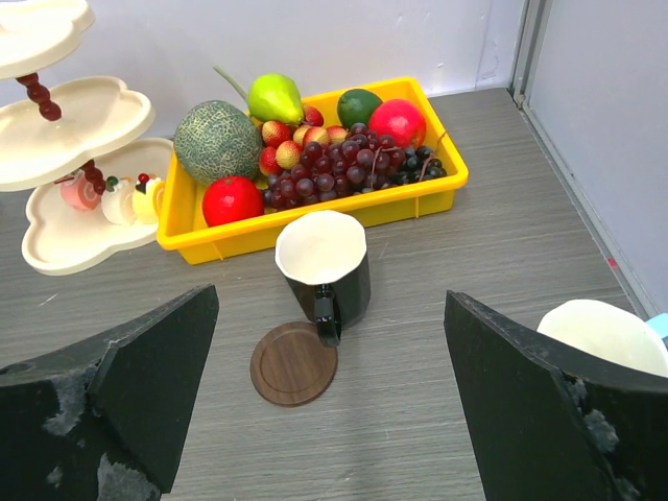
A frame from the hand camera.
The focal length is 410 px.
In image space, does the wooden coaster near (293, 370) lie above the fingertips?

No.

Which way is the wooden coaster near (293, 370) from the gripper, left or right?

Left.

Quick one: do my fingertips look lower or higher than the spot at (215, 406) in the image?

Higher.

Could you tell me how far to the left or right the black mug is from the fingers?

0.5 in to the left.

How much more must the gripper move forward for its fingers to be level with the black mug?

Approximately 6.5 in.

